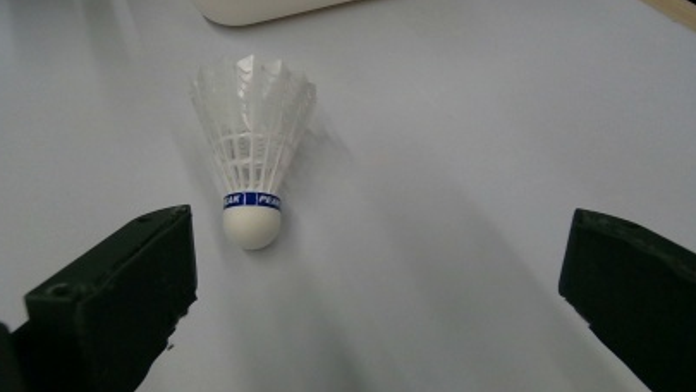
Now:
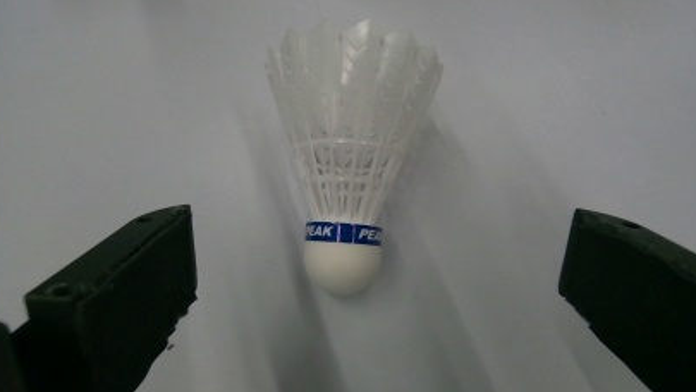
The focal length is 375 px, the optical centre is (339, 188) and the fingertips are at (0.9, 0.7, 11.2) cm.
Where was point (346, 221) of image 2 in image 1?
[250, 190]
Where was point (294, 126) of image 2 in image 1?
[210, 130]
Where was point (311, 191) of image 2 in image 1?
[225, 175]
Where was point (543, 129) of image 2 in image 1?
[407, 131]
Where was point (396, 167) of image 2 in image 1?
[285, 153]
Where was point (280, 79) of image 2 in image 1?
[199, 99]
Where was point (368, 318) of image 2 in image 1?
[277, 269]
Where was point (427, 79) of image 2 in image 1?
[299, 92]
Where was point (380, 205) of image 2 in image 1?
[277, 181]
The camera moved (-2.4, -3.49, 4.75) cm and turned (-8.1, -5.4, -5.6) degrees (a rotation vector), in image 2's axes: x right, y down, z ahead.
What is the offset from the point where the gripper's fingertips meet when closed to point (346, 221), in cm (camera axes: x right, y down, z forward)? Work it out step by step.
Match in image 1: (250, 190)
Lens distortion: small
With the camera's turn undone = (250, 190) rotated by (8.1, 5.4, 5.6) degrees = (289, 130)
Parallax in y = 130 − 221 = -91 px
Pixels from centre = 130 − 188 = -58 px
Depth = (focal length × move down − pixels from centre × move ahead) / parallax = (375 × (-3.49) − (-58) × 4.75) / (-91) = (-1308.75 − (-275.5)) / (-91) = -1033.25 / (-91) = 11.4 cm
Right of the camera = (x − centre x) × depth / focal length = (346 − 339) × 11.4 / 375 = 0.2 cm
Down from the camera = (y − centre y) × depth / focal length = (221 − 188) × 11.4 / 375 = 1.0 cm
Offset = (right, down, depth) − fingertips = (0.2, 1.0, 11.4) − (0.9, 0.7, 11.2) = (-0.7, 0.3, 0.2) cm
If I closed now, would that point be between the fingertips? yes
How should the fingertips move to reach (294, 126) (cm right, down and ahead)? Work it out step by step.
Match in image 1: (210, 130)
Lens distortion: small
With the camera's turn undone = (210, 130) rotated by (8.1, 5.4, 5.6) degrees = (254, 66)
Parallax in y = 66 − 126 = -60 px
Pixels from centre = 66 − 188 = -122 px
Depth = (focal length × move down − pixels from centre × move ahead) / parallax = (375 × (-3.49) − (-122) × 4.75) / (-60) = (-1308.75 − (-579.5)) / (-60) = -729.25 / (-60) = 12.2 cm
Right of the camera = (x − centre x) × depth / focal length = (294 − 339) × 12.2 / 375 = -1.5 cm
Down from the camera = (y − centre y) × depth / focal length = (126 − 188) × 12.2 / 375 = -2.0 cm
Offset = (right, down, depth) − fingertips = (-1.5, -2.0, 12.2) − (0.9, 0.7, 11.2) = (-2.4, -2.7, 1.0) cm
If I closed now, would that point be between the fingertips? no
